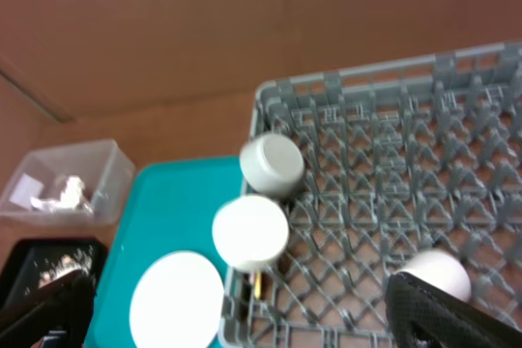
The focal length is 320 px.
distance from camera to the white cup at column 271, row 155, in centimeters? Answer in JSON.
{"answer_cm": 52.5}
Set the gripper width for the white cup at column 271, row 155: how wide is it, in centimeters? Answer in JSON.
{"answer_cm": 11.4}
